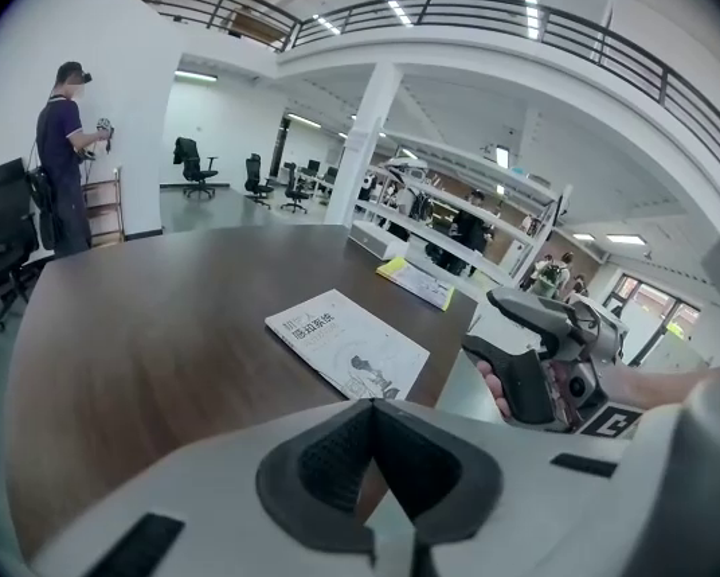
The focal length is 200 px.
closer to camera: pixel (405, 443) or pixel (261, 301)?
pixel (405, 443)
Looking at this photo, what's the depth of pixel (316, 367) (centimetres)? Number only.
29.6
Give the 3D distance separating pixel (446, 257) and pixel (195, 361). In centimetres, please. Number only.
342.9
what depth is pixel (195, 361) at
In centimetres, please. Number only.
23.7
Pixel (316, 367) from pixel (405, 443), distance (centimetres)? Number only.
24.5
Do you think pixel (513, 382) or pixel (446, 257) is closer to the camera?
pixel (513, 382)
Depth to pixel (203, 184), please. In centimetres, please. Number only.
328.8
